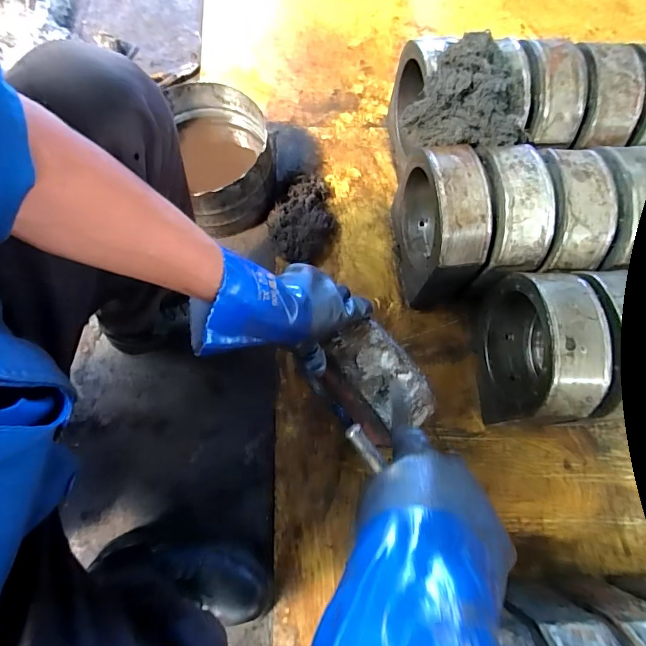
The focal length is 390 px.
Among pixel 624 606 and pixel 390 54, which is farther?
pixel 390 54

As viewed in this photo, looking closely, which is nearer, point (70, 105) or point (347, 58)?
point (70, 105)

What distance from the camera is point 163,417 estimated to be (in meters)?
0.711

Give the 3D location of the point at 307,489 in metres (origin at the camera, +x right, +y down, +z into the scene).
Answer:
(-0.027, 0.289, 0.679)

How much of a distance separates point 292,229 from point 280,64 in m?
0.535

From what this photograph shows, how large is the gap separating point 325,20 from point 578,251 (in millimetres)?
956

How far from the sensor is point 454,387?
29.41 inches

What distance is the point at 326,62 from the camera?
1.005 meters

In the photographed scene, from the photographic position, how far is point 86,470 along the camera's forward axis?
68.3cm

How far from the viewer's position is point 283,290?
41.4 cm

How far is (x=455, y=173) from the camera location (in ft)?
1.972

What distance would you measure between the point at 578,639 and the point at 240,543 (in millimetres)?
471

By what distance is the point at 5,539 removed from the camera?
0.245m

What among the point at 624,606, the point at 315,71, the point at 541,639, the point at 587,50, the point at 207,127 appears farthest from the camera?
the point at 315,71

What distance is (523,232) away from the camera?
59.2 centimetres

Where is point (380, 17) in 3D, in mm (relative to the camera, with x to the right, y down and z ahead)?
(157, -833, 1067)

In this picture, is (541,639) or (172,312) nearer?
(541,639)

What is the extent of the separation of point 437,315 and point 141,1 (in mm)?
1203

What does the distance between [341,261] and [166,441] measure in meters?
0.483

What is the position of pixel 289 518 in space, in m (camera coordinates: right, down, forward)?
(-0.058, 0.332, 0.666)

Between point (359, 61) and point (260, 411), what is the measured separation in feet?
3.004

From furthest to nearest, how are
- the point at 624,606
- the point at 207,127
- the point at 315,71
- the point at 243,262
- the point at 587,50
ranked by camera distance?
the point at 315,71, the point at 207,127, the point at 587,50, the point at 624,606, the point at 243,262

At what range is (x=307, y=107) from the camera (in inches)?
37.67
